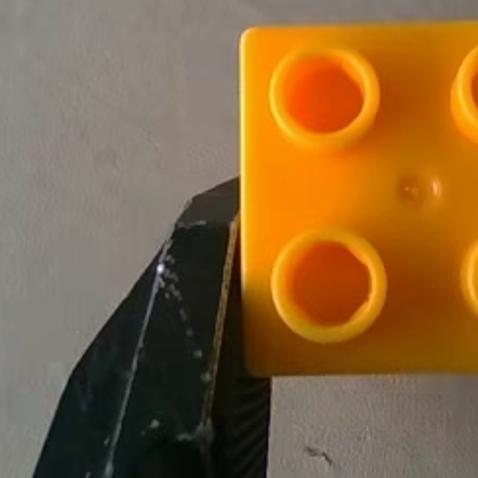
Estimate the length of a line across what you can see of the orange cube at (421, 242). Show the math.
Real size: about 3.3 cm
Opposite edges: (417, 24), (424, 369)
Size in pixels = sqrt((424 - 417)^2 + (369 - 24)^2) = 345 px
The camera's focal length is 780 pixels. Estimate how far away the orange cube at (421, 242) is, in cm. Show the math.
Depth = focal length * real size / size in pixels = 780 * 3.3 / 345 = 7.5 cm
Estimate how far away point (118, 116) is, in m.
0.132
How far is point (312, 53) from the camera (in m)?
0.075
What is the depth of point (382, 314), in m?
0.071
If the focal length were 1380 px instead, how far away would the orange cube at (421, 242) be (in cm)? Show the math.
Depth = focal length * real size / size in pixels = 1380 * 3.3 / 345 = 13.2 cm
